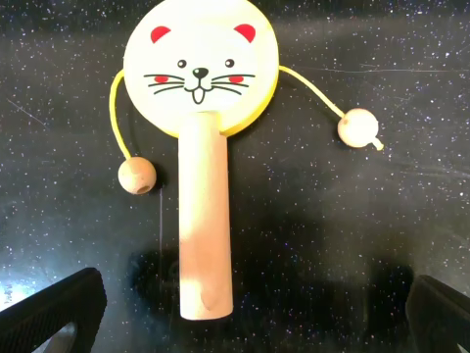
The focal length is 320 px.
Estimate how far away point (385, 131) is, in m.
0.102
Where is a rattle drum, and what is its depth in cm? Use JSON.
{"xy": [205, 196], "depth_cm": 8.7}
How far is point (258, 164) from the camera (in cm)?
10.4
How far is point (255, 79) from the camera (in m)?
0.087
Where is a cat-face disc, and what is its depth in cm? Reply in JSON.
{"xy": [201, 68], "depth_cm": 8.7}
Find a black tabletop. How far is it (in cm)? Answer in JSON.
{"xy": [453, 226], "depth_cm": 9.9}
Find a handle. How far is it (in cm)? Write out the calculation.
Location: (206, 256)
Opposite edges: (203, 114), (206, 319)
Apparent span = √((206 - 203)² + (319 - 114)²) = 205 px
True span ≈ 5.4 cm
Depth = focal length × true span / apparent span = 320 × 5.4 / 205 = 8.4 cm
